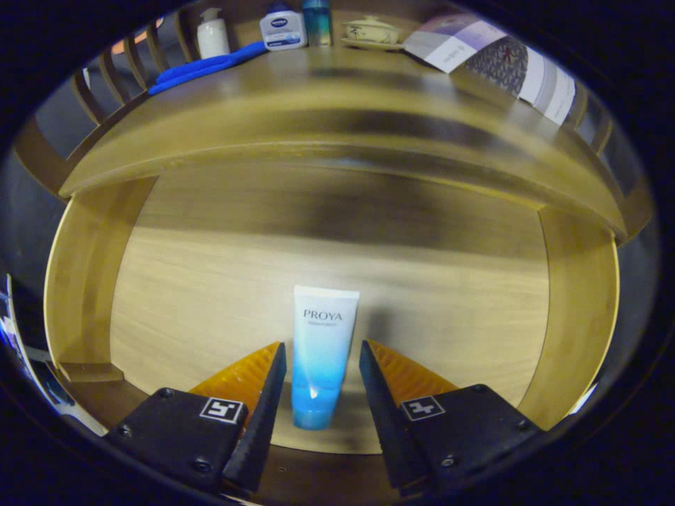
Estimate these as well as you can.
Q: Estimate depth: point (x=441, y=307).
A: 16.0cm
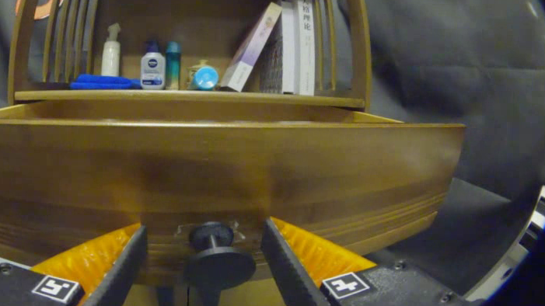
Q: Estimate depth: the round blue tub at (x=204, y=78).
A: 31.0cm
